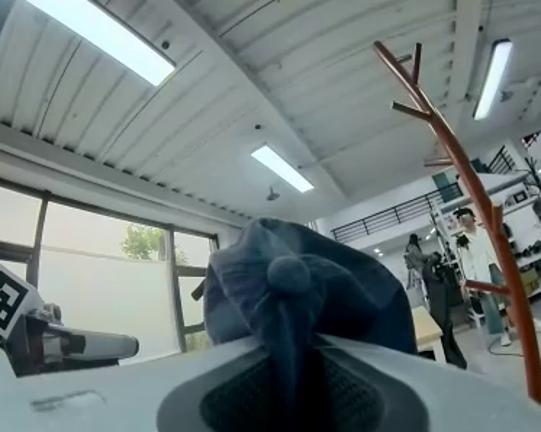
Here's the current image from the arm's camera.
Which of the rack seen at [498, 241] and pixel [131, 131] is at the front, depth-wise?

rack seen at [498, 241]

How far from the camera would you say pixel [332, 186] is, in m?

3.37

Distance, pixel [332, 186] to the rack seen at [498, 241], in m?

3.21

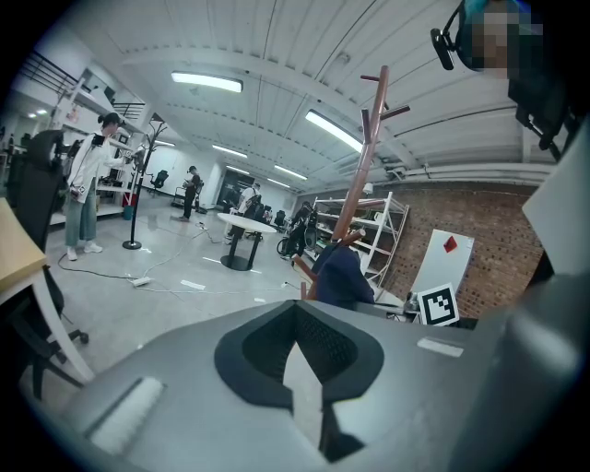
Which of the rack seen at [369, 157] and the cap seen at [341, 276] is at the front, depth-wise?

cap

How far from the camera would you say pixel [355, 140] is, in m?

1.79

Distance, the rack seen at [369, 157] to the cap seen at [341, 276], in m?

0.30

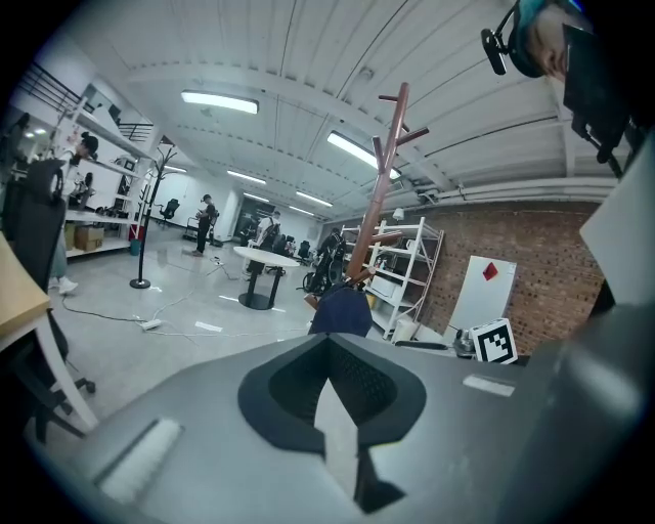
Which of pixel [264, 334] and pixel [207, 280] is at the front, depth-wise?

pixel [264, 334]

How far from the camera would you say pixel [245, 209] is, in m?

5.31

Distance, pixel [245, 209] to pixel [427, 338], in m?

6.52

